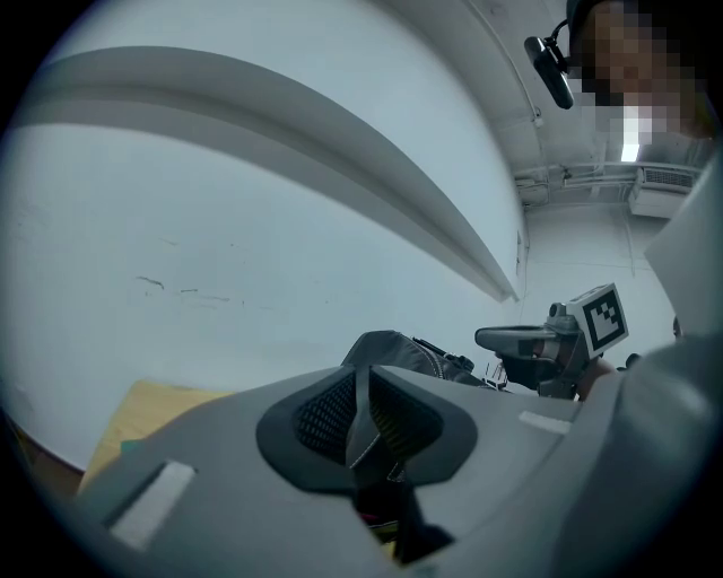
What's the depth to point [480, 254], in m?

0.83 meters

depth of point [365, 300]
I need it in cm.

52 centimeters

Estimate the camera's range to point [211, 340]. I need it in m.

0.31 meters

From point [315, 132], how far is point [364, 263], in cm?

39 centimeters

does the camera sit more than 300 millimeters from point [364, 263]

Yes

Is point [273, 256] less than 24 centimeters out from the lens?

No

